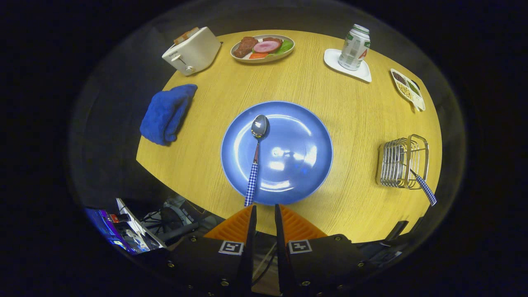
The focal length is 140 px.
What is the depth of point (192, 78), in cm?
34.6
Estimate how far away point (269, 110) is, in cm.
26.0
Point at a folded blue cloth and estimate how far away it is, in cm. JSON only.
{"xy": [167, 113], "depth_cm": 25.5}
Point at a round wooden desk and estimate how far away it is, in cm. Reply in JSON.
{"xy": [338, 107], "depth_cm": 25.2}
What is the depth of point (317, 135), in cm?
24.1
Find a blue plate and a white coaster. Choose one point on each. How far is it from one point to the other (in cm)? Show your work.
Blue plate: at (297, 136), depth ≈ 25.3 cm
White coaster: at (363, 73), depth ≈ 24.2 cm
Offset in the image plane ≈ 31.3 cm
Depth offset = 25.3 - 24.2 = 1.1 cm
Total distance = √(offset in the image plane² + depth offset²) = √(31.3² + 1.1²) = 31.3 cm
